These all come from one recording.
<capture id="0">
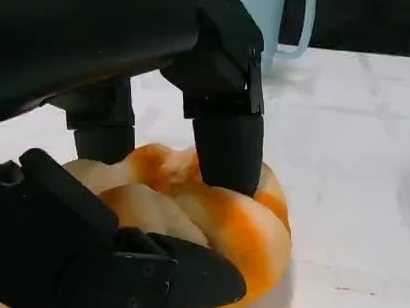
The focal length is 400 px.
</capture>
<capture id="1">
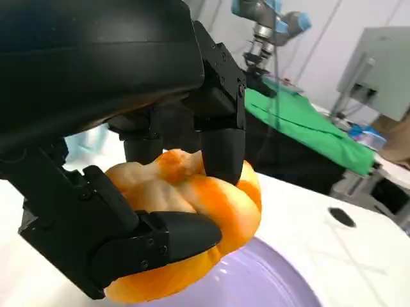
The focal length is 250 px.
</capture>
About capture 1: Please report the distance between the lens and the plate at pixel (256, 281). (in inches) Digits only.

11.1

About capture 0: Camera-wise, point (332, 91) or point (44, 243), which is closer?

point (44, 243)

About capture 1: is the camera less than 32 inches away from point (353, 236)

Yep.

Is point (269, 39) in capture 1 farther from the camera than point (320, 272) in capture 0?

Yep.

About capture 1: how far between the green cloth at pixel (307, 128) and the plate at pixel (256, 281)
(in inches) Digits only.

22.7

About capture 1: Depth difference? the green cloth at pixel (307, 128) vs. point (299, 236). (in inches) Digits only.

13.2

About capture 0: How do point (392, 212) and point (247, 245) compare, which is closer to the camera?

point (247, 245)

